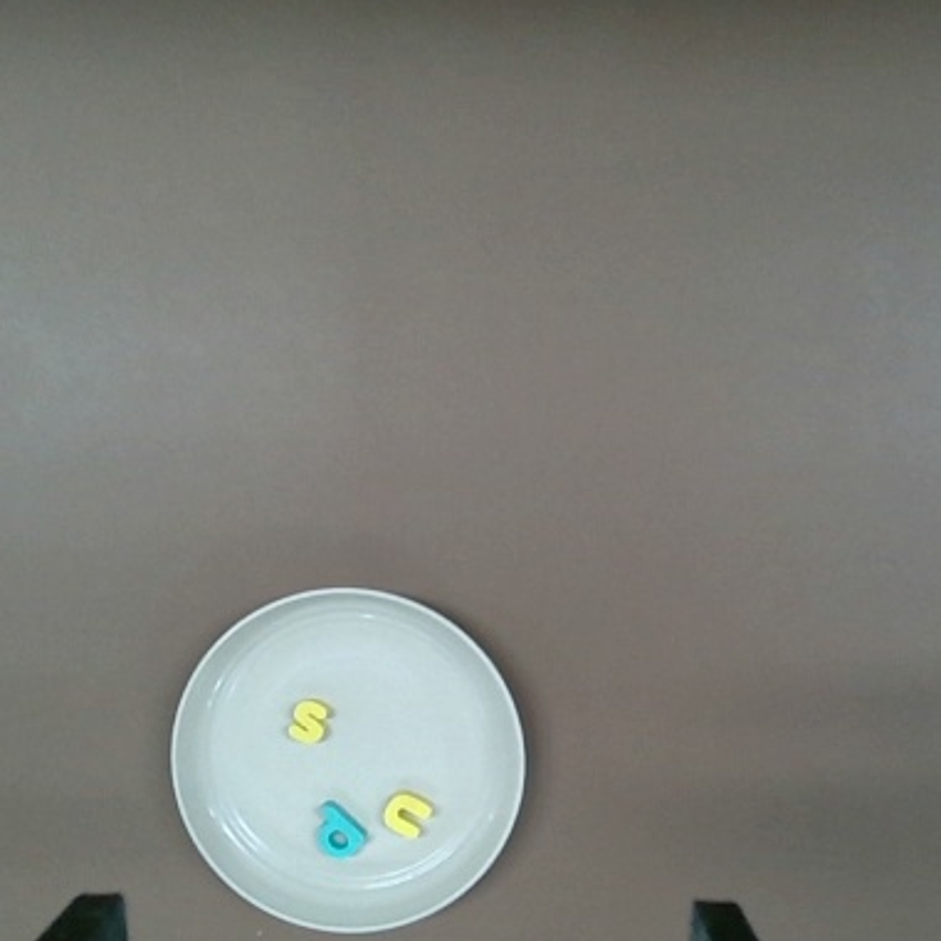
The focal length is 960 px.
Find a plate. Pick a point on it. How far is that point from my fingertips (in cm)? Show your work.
Where the fingertips would meet: at (417, 922), depth ≈ 16.4 cm
Plate: at (344, 732), depth ≈ 54.9 cm
Ahead = object depth - fingertip depth = 54.9 - 16.4 = 38.5 cm
Right of the fingertips ≈ -6.7 cm
Down from the fingertips ≈ 3.1 cm
Total distance = √(ahead² + right² + down²) = √(38.5² + (-6.7)² + 3.1²) = 39.2 cm
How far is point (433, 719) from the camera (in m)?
0.55
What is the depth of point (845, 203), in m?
0.51
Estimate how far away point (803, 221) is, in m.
0.51
